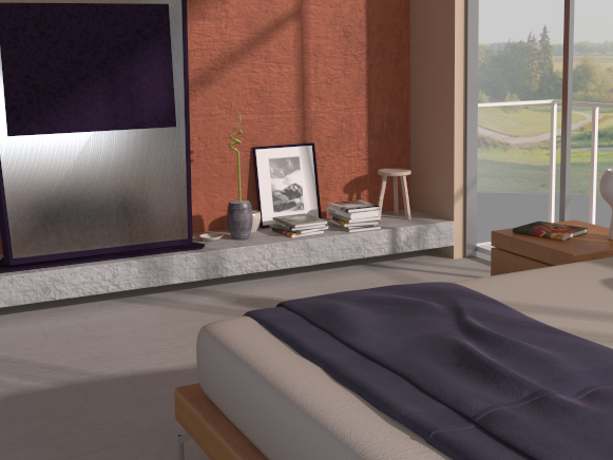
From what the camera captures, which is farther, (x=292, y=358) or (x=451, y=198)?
(x=451, y=198)

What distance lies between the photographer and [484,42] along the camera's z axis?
2255 cm

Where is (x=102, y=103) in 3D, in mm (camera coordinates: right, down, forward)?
(-1179, -734, 5487)

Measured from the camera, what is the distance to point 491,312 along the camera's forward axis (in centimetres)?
324

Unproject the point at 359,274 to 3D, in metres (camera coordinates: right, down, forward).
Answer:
(0.35, 0.30, 6.20)

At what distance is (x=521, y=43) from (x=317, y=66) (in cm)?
1701

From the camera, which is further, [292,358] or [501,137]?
[501,137]

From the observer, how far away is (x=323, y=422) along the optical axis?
2.46m

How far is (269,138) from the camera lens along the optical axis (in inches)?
253

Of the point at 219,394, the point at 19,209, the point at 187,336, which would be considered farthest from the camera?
the point at 19,209

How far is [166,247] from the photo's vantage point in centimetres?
580

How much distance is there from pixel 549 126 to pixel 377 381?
2093 cm

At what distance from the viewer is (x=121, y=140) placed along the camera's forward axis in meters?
5.56

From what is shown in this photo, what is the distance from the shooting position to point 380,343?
296cm

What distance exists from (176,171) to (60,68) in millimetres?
901

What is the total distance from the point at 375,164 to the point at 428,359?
4.13m

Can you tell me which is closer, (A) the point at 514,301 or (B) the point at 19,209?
(A) the point at 514,301

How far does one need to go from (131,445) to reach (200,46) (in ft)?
10.4

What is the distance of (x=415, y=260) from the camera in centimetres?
656

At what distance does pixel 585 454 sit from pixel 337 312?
123 cm

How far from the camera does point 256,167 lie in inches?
252

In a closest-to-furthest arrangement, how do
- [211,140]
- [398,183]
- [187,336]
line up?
[187,336] → [211,140] → [398,183]

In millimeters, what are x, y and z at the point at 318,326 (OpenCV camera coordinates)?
(41, 328, 3206)
